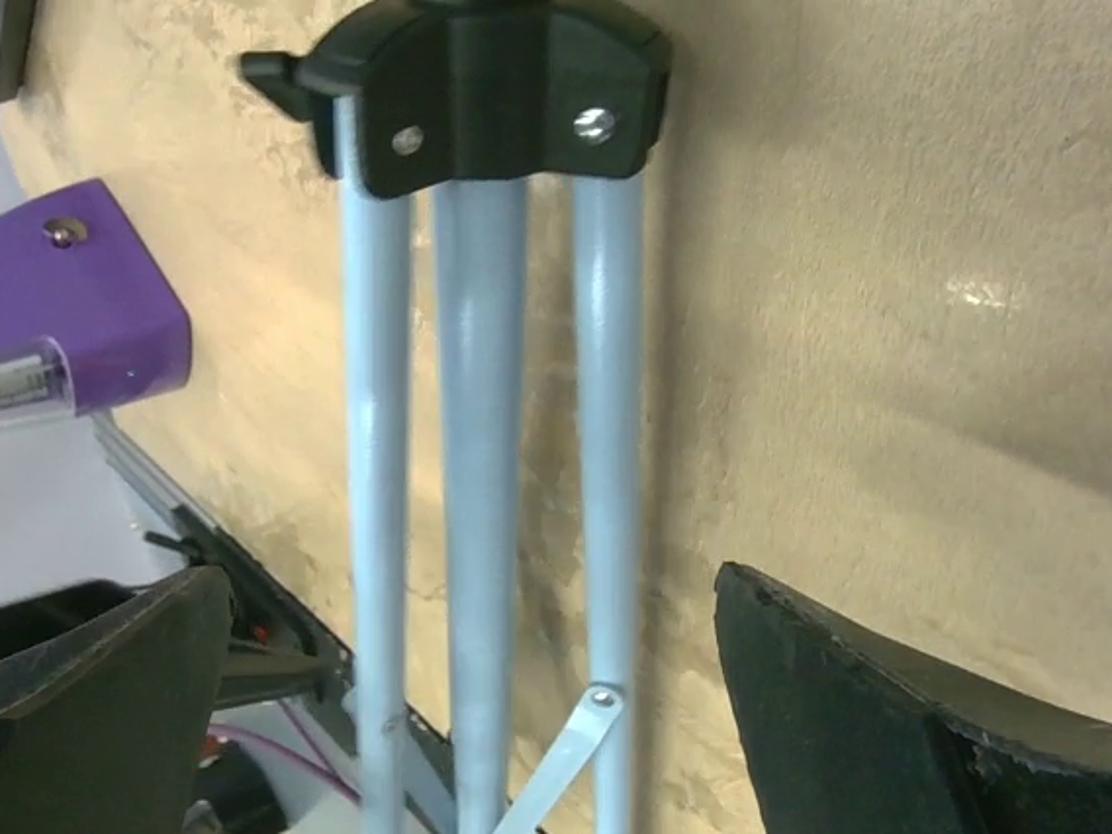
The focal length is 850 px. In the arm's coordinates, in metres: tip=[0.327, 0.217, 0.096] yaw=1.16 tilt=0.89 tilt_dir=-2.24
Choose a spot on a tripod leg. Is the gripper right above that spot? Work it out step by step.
Tripod leg: pixel (605, 196)
Going straight down, the gripper lands at: (755, 454)
Error right in the picture ≈ -0.018 m
Error up in the picture ≈ 0.062 m
Picture right, in the arm's axes = (cos(yaw), sin(yaw)) = (cos(1.16), sin(1.16)) = (0.399, 0.917)
Picture up, in the arm's axes = (-sin(yaw), cos(yaw)) = (-0.917, 0.399)
Move = error right × picture right + error up × picture up = -0.018 × (0.399, 0.917) + 0.062 × (-0.917, 0.399) = (-0.064, 0.008) m
Target = tip + move = (0.327, 0.217) + (-0.064, 0.008) = (0.263, 0.225) m
Length of the move = √((-0.064)² + 0.008²) = 0.064 m
Lined up (within 0.02 m)? 0.064 ≥ 0.02, so no
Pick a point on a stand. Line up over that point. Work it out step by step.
Stand: pixel (461, 96)
Going straight down, the gripper lands at: (755, 454)
Error right in the picture ≈ -0.031 m
Error up in the picture ≈ 0.079 m
Picture right, in the arm's axes = (cos(yaw), sin(yaw)) = (cos(1.16), sin(1.16)) = (0.399, 0.917)
Picture up, in the arm's axes = (-sin(yaw), cos(yaw)) = (-0.917, 0.399)
Move = error right × picture right + error up × picture up = -0.031 × (0.399, 0.917) + 0.079 × (-0.917, 0.399) = (-0.085, 0.003) m
Target = tip + move = (0.327, 0.217) + (-0.085, 0.003) = (0.242, 0.220) m
Length of the move = √((-0.085)² + 0.003²) = 0.085 m
Already lined up (within 0.02 m)? 0.085 ≥ 0.02, so no
